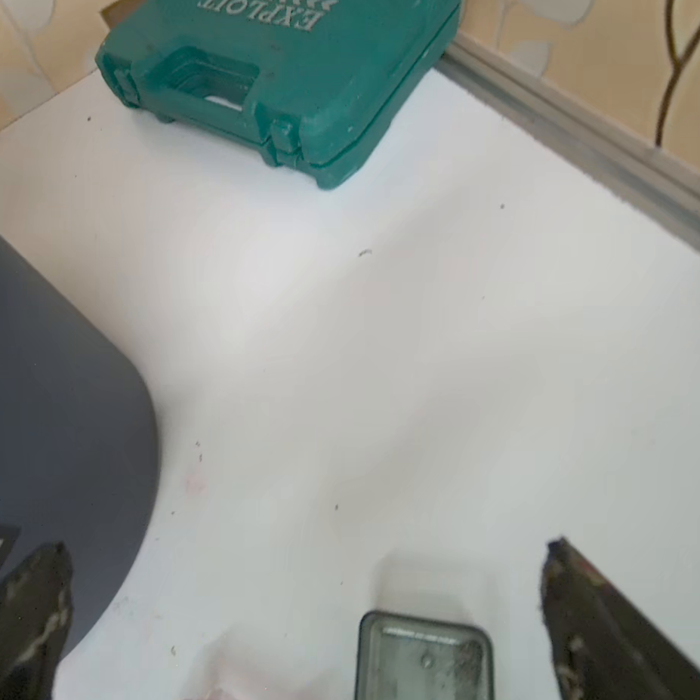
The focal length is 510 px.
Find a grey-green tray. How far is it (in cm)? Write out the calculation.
Pixel: (424, 678)
Edges: (356, 681), (493, 681)
Size in pixels = 493 − 356 = 137 px
Actual size ≈ 5.3 cm
Depth = focal length × actual size / size in pixels = 510 × 5.3 / 137 = 19.7 cm
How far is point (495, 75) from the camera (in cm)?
38.2
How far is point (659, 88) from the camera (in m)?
0.319
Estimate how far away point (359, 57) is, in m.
0.323
